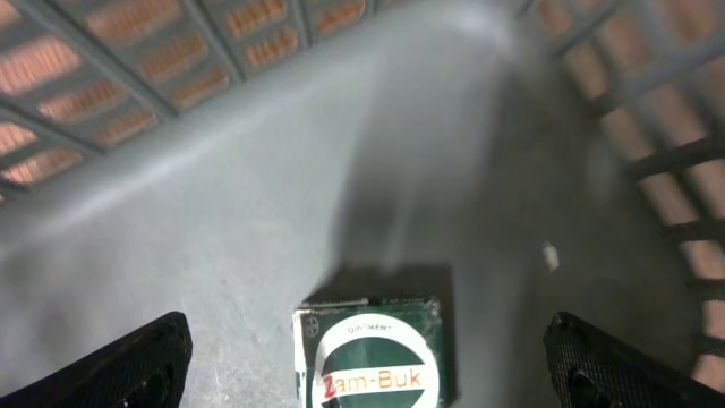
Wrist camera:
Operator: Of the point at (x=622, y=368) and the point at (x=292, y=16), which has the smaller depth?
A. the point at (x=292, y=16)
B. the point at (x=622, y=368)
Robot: B
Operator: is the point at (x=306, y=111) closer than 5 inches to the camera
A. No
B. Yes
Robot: A
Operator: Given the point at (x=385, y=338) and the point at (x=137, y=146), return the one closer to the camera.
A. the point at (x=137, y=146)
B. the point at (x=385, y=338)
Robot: B
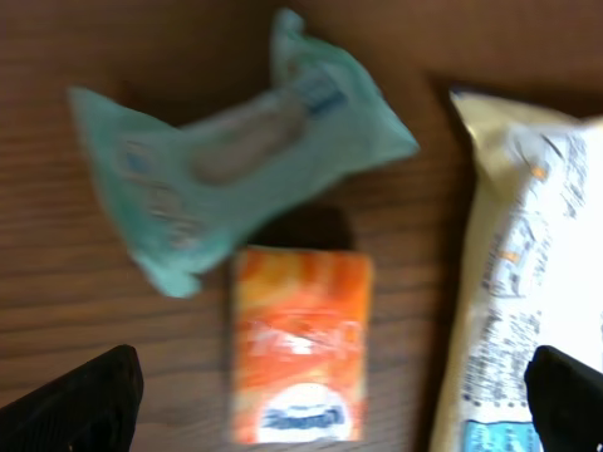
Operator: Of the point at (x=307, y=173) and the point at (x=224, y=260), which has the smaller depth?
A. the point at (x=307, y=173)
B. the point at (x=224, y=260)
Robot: A
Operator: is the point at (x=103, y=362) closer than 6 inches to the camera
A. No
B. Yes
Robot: B
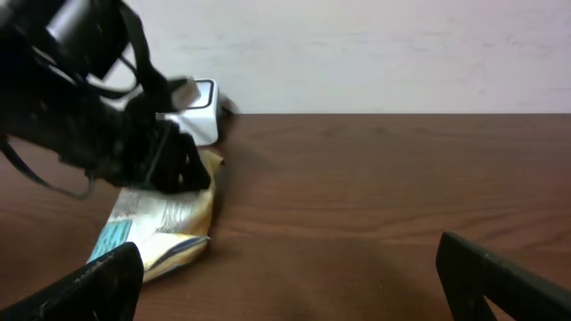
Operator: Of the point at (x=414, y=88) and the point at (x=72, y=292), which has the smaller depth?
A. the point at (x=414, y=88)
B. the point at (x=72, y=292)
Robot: B
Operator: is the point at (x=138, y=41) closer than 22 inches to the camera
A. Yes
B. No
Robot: A
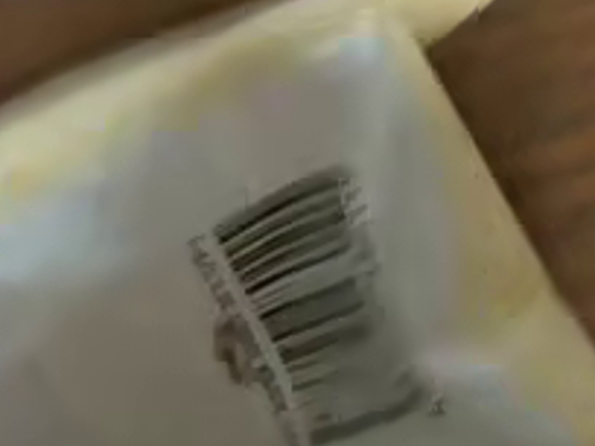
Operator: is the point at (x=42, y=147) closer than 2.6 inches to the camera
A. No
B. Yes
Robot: A
